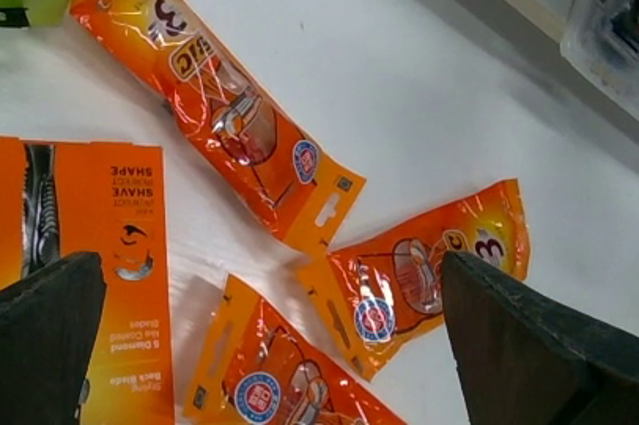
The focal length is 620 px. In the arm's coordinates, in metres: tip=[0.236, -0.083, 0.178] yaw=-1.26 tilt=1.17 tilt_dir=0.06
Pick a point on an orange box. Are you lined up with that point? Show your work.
Orange box: pixel (13, 205)
Spot straight below the gripper: (100, 298)
Gap right in the image ≈ -0.044 m
Gap up in the image ≈ 0.036 m
Image right, in the arm's axes = (cos(yaw), sin(yaw)) = (cos(-1.26), sin(-1.26)) = (0.306, -0.952)
Image up, in the arm's axes = (-sin(yaw), cos(yaw)) = (0.952, 0.306)
Move = gap right × image right + gap up × image up = -0.044 × (0.306, -0.952) + 0.036 × (0.952, 0.306) = (0.021, 0.053) m
Target = tip + move = (0.236, -0.083) + (0.021, 0.053) = (0.257, -0.030) m
Length of the move = √(0.021² + 0.053²) = 0.057 m
Lined up (within 0.02 m)? 0.057 ≥ 0.02, so no
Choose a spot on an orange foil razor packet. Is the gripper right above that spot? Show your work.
Orange foil razor packet: pixel (307, 424)
Spot straight below the gripper: (100, 298)
Gap right in the image ≈ 0.110 m
Gap up in the image ≈ -0.064 m
Image right, in the arm's axes = (cos(yaw), sin(yaw)) = (cos(-1.26), sin(-1.26)) = (0.306, -0.952)
Image up, in the arm's axes = (-sin(yaw), cos(yaw)) = (0.952, 0.306)
Move = gap right × image right + gap up × image up = 0.110 × (0.306, -0.952) + (-0.064) × (0.952, 0.306) = (-0.027, -0.124) m
Target = tip + move = (0.236, -0.083) + (-0.027, -0.124) = (0.209, -0.207) m
Length of the move = √((-0.027)² + (-0.124)²) = 0.127 m
Lined up (within 0.02 m)? 0.127 ≥ 0.02, so no
